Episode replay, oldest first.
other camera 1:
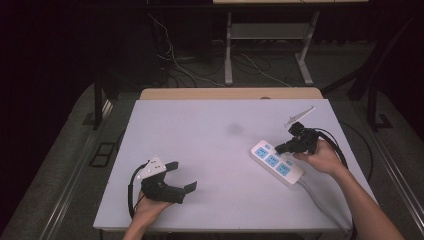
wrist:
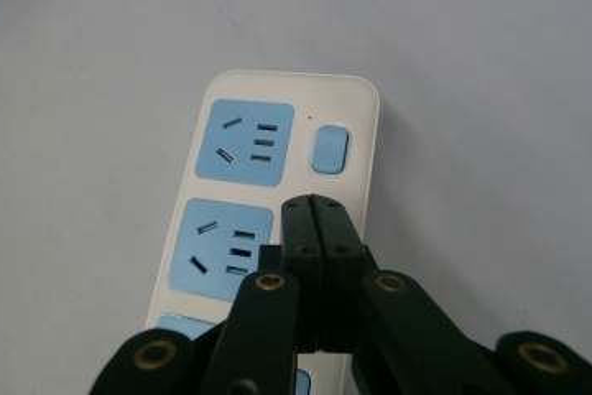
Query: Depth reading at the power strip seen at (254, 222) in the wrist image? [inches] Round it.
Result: Around 5 inches.
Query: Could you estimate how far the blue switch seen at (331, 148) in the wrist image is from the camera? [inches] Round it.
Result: 5 inches from the camera.
